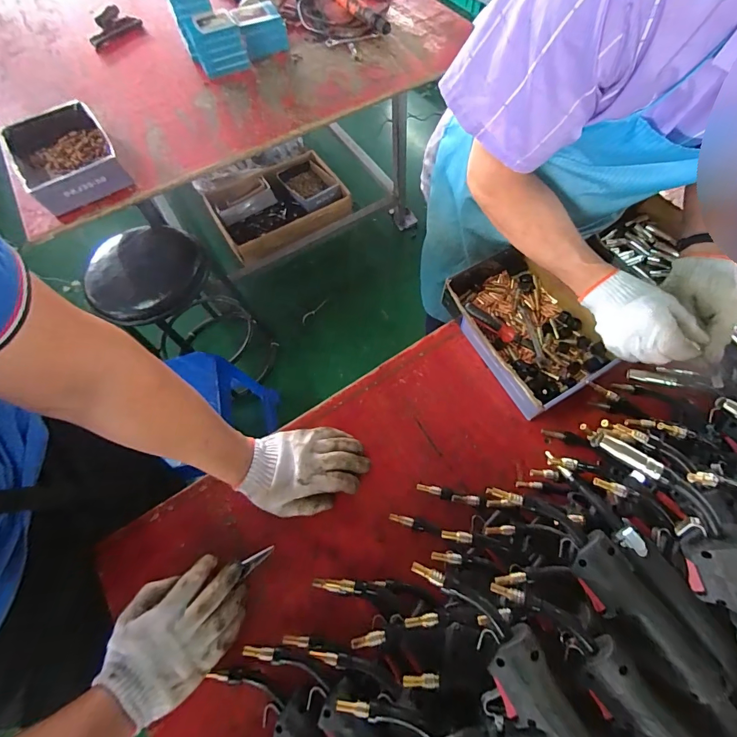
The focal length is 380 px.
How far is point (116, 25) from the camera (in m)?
1.08
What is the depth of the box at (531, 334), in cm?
62.8
